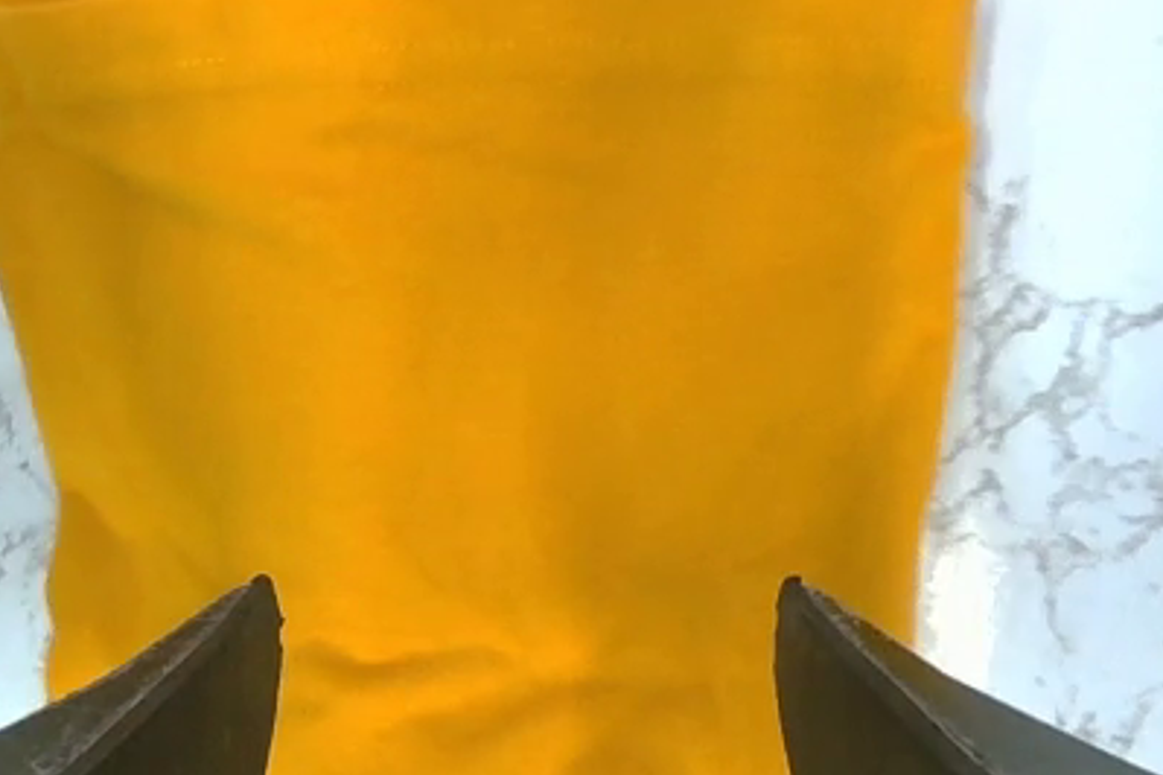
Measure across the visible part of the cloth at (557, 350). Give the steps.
Real size ≈ 18.7 cm
Opposite edges: (19, 337), (946, 361)
Size in the image = √((946 - 19)² + (361 - 337)²) = 927 px
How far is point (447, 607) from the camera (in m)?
0.224
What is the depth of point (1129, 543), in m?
0.221
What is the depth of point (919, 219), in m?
0.213
